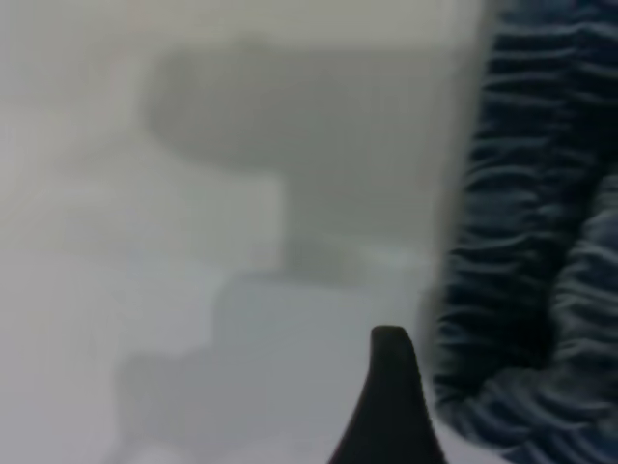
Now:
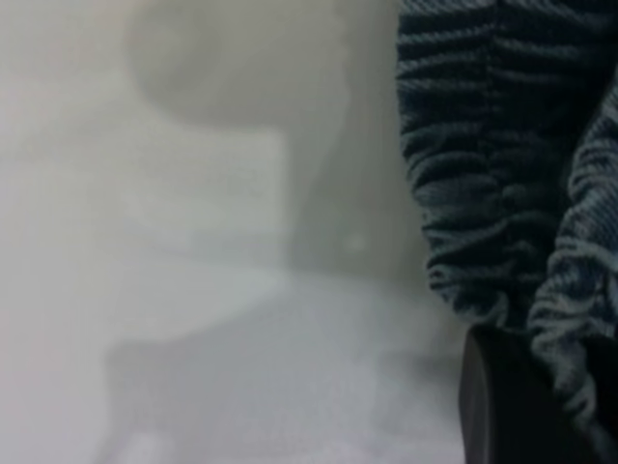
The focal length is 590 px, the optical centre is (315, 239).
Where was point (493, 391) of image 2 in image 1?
on the gripper
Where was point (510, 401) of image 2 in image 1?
on the gripper
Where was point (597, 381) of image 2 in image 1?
on the gripper
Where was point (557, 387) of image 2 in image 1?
on the gripper
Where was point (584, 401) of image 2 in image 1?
on the gripper
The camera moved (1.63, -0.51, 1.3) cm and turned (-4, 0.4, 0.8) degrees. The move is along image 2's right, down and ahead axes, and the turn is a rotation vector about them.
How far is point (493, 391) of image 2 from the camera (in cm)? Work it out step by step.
Same point in image 1: it moves with the camera, so can't triangulate
Depth by eye ~ 10.0 cm
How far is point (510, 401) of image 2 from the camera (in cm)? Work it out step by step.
Same point in image 1: it moves with the camera, so can't triangulate
Depth by eye ~ 9.6 cm
